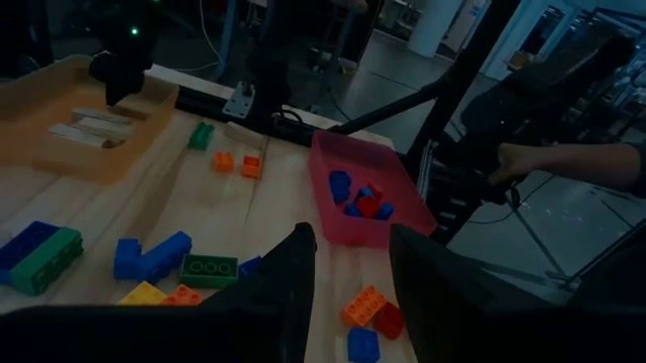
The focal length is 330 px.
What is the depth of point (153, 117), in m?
0.543
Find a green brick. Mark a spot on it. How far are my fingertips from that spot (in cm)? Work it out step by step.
Where the fingertips would meet: pixel (355, 241), depth ≈ 11.0 cm
Green brick: pixel (43, 265), depth ≈ 31.4 cm
Ahead = object depth - fingertip depth = 31.4 - 11.0 = 20.4 cm
Right of the fingertips ≈ -28.4 cm
Down from the fingertips ≈ 6.0 cm
Distance = sqrt(ahead^2 + right^2 + down^2) = sqrt(20.4^2 + (-28.4)^2 + 6.0^2) = 35.5 cm
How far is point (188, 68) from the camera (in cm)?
274.1
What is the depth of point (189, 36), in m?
3.350
